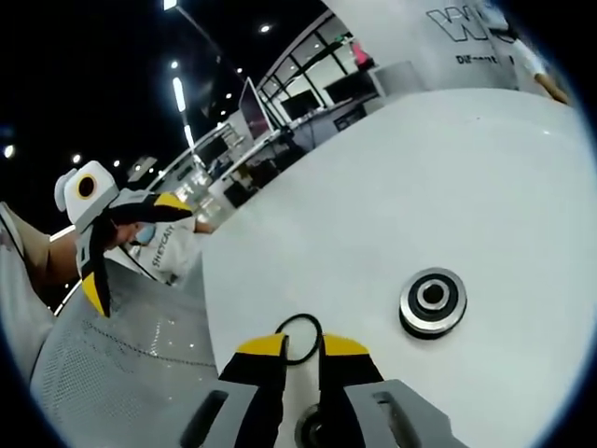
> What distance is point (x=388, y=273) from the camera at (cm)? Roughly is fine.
The depth is 14cm.
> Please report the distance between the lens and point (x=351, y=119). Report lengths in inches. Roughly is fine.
Point (x=351, y=119) sits about 70in away.
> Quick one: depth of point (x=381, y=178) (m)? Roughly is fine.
About 0.25m.
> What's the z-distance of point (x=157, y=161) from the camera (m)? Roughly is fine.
Maybe 3.45m.
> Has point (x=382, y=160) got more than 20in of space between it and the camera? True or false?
False
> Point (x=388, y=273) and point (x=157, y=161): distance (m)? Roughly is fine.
Looks like 5.07m.
